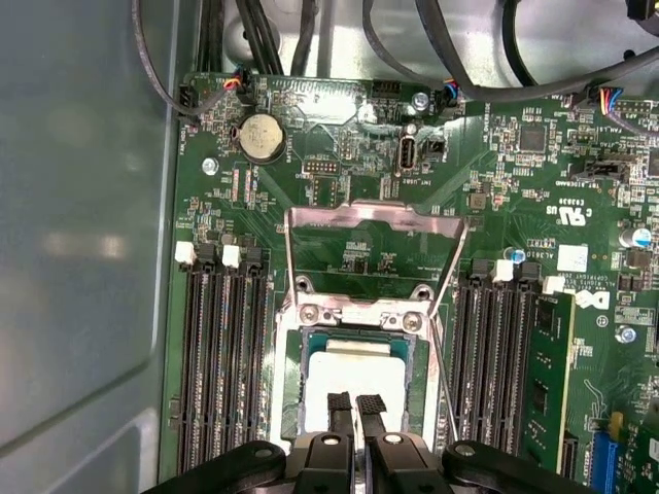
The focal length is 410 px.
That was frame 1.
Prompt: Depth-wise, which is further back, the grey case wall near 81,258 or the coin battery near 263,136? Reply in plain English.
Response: I think the coin battery.

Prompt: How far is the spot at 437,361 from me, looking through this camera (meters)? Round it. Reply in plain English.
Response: About 0.19 m.

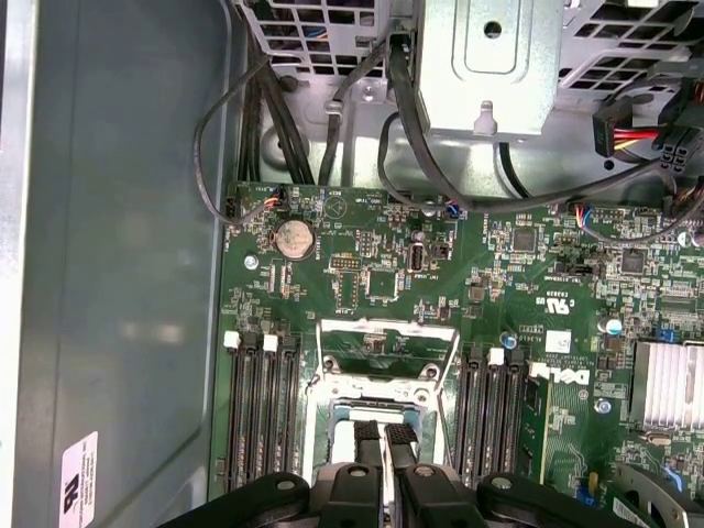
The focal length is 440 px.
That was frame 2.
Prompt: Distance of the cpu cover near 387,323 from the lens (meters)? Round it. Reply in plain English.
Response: 0.24 m from the camera.

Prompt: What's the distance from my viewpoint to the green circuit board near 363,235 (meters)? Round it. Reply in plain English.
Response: Looks like 0.24 m.

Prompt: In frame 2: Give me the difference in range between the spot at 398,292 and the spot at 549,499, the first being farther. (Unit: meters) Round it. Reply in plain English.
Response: 0.14 m.

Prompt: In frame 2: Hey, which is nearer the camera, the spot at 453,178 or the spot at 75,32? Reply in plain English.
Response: It looks like the spot at 75,32 is nearer.

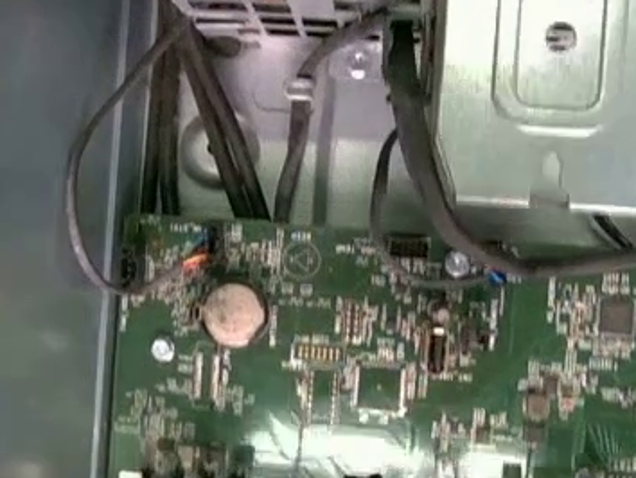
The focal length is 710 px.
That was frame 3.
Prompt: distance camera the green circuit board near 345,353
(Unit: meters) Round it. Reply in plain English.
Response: I'd say 0.23 m.

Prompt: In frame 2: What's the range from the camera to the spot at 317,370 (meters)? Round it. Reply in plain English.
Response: Depth: 0.24 m.

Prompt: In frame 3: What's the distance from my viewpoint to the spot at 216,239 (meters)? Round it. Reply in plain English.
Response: It's about 0.22 m away.

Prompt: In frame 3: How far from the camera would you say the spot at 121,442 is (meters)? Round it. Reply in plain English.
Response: Roughly 0.24 m from the viewpoint.

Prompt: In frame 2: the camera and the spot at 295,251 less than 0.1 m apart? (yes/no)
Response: no

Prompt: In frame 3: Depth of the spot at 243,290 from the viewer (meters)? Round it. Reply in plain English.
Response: Its depth is about 0.23 m.

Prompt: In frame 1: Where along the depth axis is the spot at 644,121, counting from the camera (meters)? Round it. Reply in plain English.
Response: Roughly 0.18 m from the viewpoint.

